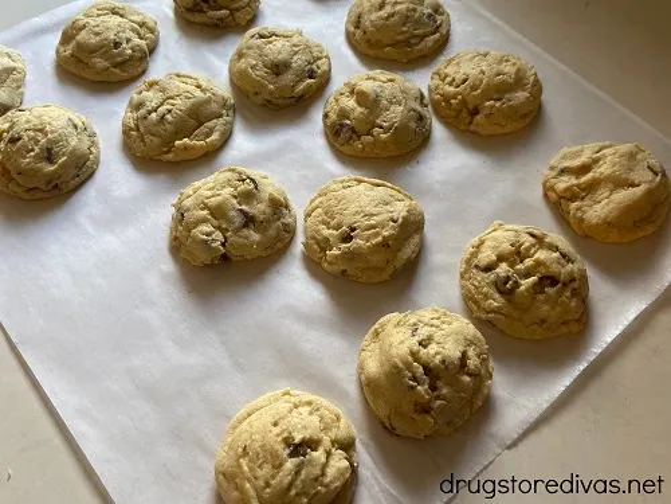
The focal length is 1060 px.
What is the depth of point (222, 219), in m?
0.514
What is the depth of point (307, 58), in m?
0.578
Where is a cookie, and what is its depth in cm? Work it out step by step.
Location: (424, 371)
Edge pixels: (358, 372), (493, 370)
Apparent size = √((493 − 358)² + (372 − 370)²) = 135 px
True size ≈ 5.8 cm
Distance from the camera = focal length × true size / apparent size = 1060 × 5.8 / 135 = 45.5 cm
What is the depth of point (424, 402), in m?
0.451
